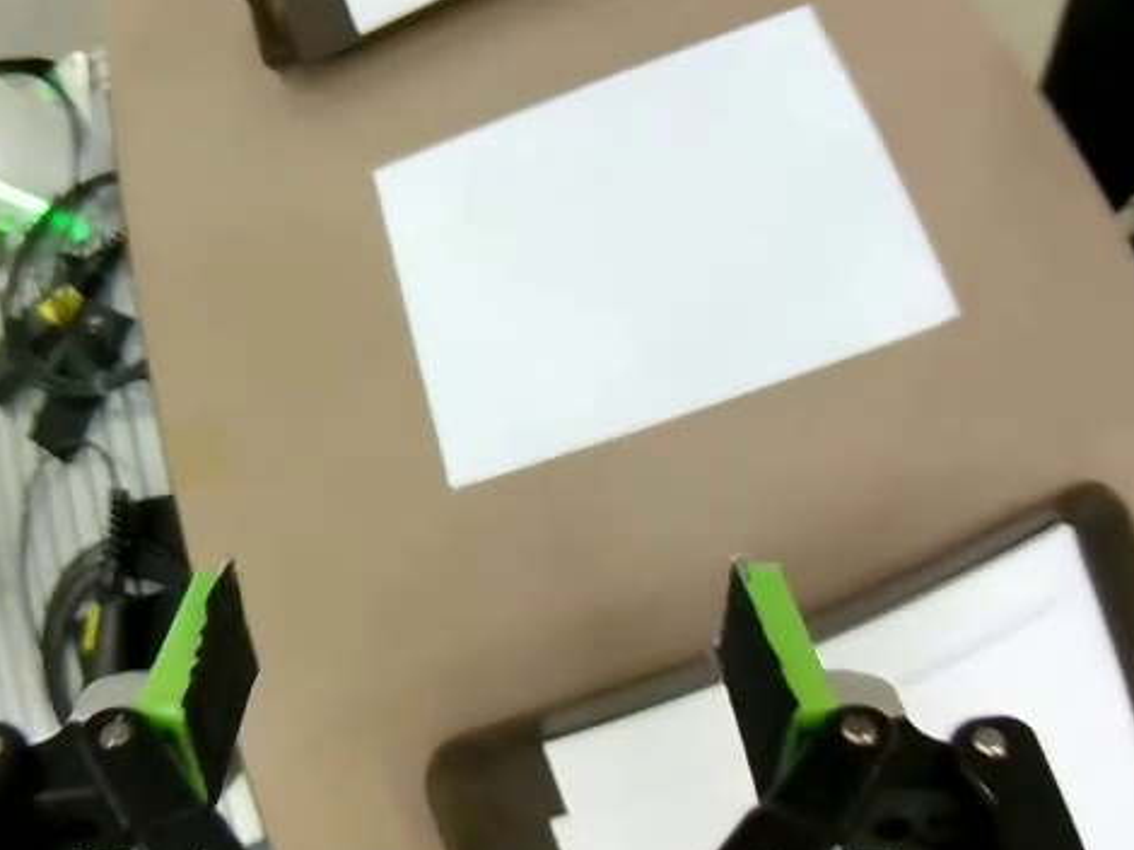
**Whats the length of the paper sheet seen at (684, 235)**
0.297 metres

**Could you estimate how far the paper sheet seen at (684, 235) is from the camera?**
0.480 metres

